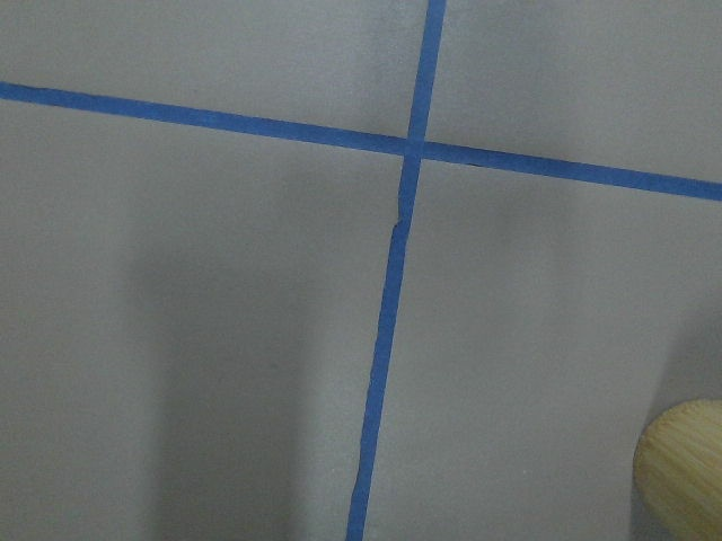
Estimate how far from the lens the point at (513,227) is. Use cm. 30.4
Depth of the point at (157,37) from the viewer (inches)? 11.9
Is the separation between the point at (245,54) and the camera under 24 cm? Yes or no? No
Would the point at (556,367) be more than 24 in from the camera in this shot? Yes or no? No
